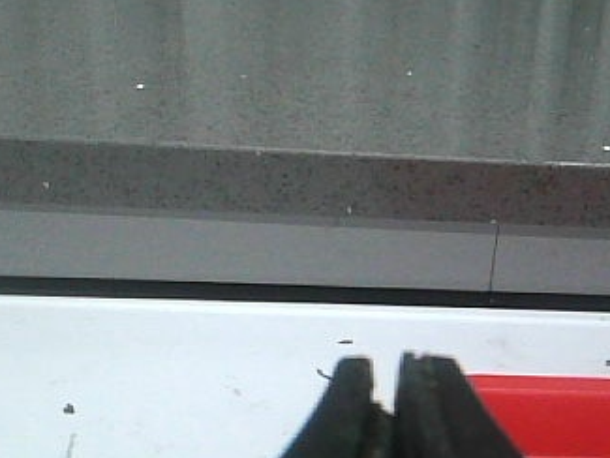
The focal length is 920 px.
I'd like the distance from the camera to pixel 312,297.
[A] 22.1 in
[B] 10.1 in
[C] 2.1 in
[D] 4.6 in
[A] 22.1 in
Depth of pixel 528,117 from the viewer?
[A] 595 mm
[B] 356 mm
[A] 595 mm
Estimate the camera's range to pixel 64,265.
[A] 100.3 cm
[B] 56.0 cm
[B] 56.0 cm
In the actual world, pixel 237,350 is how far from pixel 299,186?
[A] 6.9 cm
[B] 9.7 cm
[B] 9.7 cm
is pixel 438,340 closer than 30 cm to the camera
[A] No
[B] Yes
[A] No
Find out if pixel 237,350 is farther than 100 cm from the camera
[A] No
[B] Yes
[A] No
